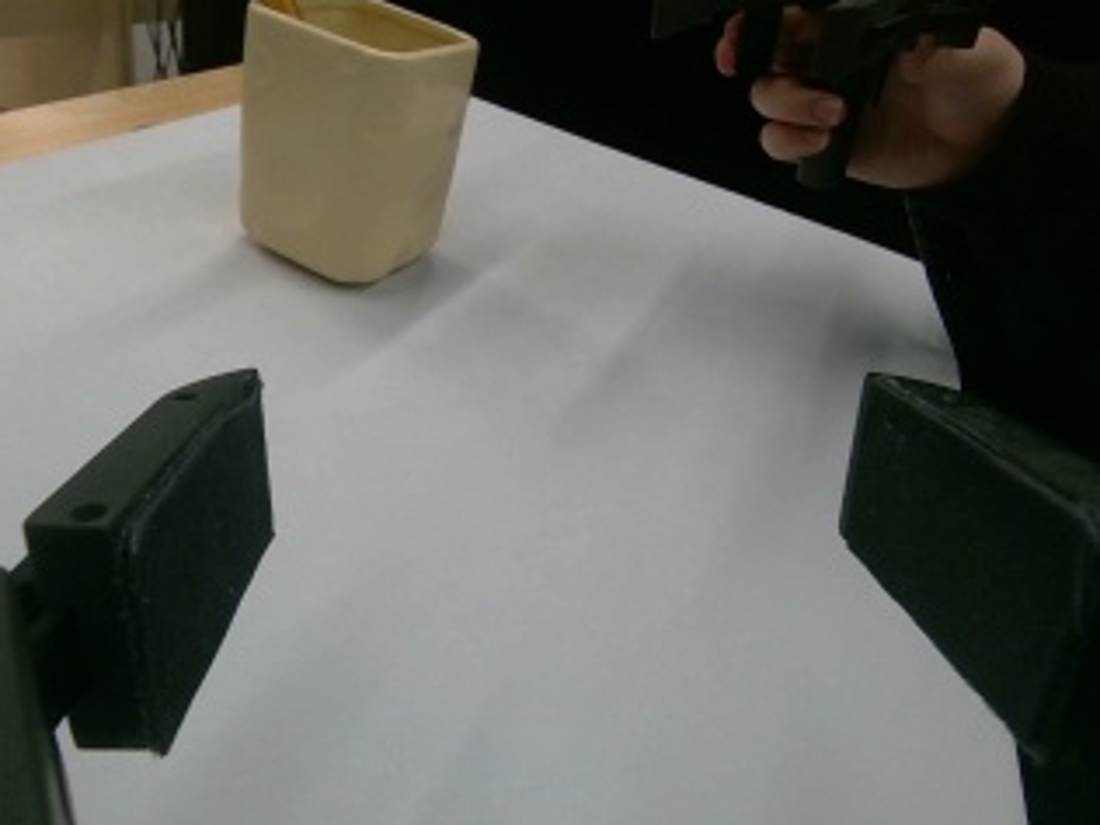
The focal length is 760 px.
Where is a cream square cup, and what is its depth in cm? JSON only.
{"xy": [360, 71], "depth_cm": 30.2}
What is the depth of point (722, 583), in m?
0.268
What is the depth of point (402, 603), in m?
0.233
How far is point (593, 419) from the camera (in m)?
0.327
